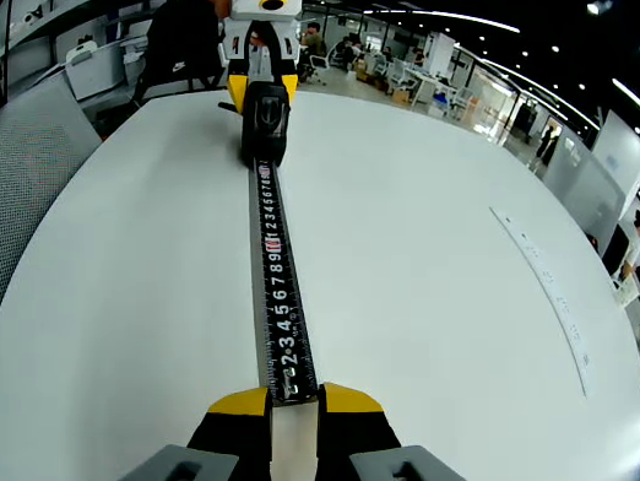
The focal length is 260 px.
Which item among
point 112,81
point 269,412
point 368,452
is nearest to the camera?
point 368,452

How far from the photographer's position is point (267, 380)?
11.1cm

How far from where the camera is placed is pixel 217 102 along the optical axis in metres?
0.433

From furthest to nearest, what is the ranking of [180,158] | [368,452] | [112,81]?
[112,81] > [180,158] > [368,452]

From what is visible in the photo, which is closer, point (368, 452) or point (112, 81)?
point (368, 452)

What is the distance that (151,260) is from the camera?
15.8 cm

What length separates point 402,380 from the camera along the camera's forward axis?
0.443 feet

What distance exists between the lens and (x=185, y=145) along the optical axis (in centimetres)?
28.6

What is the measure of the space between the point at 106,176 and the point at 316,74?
16.156ft

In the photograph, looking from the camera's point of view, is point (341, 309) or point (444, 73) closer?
point (341, 309)

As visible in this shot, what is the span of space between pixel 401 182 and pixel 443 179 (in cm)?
9.2

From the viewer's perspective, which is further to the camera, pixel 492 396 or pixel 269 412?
pixel 492 396

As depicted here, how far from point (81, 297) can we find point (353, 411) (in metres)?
0.186

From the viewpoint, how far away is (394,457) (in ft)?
0.151

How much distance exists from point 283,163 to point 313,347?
20.5 cm

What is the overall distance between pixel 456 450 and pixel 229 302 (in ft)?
0.577

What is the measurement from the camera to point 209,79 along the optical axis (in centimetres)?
87.9

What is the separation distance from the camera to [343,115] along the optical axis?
1.498ft

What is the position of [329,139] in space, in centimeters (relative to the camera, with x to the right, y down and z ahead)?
(1.5, -14.5, 35.3)

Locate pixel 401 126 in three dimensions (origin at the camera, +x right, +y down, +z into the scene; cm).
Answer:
(17.5, -24.0, 49.3)

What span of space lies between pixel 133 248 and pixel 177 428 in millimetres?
136

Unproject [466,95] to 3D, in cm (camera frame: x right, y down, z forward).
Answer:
(293.7, -289.7, 393.8)

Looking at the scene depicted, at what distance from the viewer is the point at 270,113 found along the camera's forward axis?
23.3 centimetres
